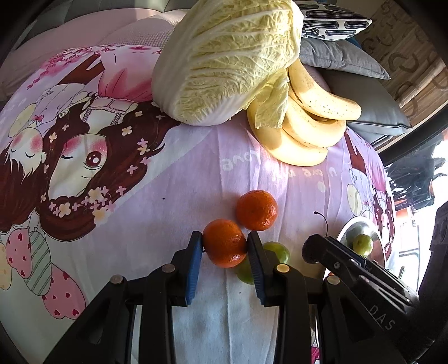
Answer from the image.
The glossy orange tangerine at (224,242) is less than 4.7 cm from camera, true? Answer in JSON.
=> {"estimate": false}
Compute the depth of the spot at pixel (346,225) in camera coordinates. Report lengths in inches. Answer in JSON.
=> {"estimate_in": 7.4}
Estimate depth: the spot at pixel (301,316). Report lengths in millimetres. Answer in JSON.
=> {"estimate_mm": 47}
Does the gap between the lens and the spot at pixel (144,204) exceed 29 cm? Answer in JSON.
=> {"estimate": false}
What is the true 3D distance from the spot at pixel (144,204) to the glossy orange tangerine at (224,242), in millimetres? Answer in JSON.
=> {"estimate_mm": 87}
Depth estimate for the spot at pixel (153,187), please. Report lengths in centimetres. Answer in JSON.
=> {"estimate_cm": 15.6}
